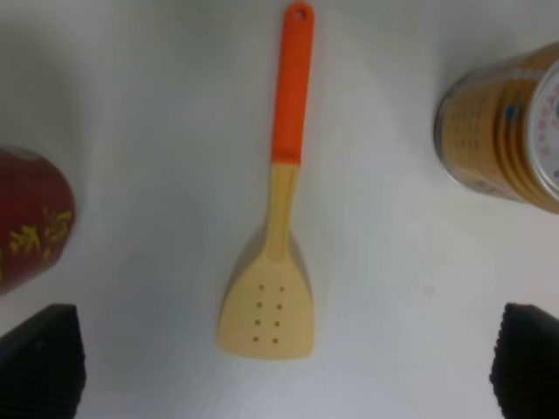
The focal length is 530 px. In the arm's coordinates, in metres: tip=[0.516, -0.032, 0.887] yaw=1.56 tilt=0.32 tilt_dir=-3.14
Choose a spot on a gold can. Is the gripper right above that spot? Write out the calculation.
Gold can: at (510, 131)
Going straight down, the gripper lands at: (278, 254)
Error right in the picture ≈ 0.074 m
Error up in the picture ≈ 0.052 m
Picture right, in the arm's axes = (cos(yaw), sin(yaw)) = (cos(1.56), sin(1.56)) = (0.011, 1.000)
Picture up, in the arm's axes = (-sin(yaw), cos(yaw)) = (-1.000, 0.011)
Move = error right × picture right + error up × picture up = 0.074 × (0.011, 1.000) + 0.052 × (-1.000, 0.011) = (-0.051, 0.075) m
New position = tip + move = (0.516, -0.032) + (-0.051, 0.075) = (0.465, 0.043) m
Length of the move = √((-0.051)² + 0.075²) = 0.091 m
Lined up (within 0.02 m)? 0.091 ≥ 0.02, so no
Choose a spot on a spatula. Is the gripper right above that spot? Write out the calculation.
Spatula: at (281, 219)
Going straight down, the gripper lands at: (278, 254)
Error right in the picture ≈ 0.001 m
Error up in the picture ≈ 0.016 m
Picture right, in the arm's axes = (cos(yaw), sin(yaw)) = (cos(1.56), sin(1.56)) = (0.011, 1.000)
Picture up, in the arm's axes = (-sin(yaw), cos(yaw)) = (-1.000, 0.011)
Move = error right × picture right + error up × picture up = 0.001 × (0.011, 1.000) + 0.016 × (-1.000, 0.011) = (-0.016, 0.001) m
New position = tip + move = (0.516, -0.032) + (-0.016, 0.001) = (0.500, -0.031) m
Length of the move = √((-0.016)² + 0.001²) = 0.016 m
Lined up (within 0.02 m)? 0.016 < 0.02, so yes
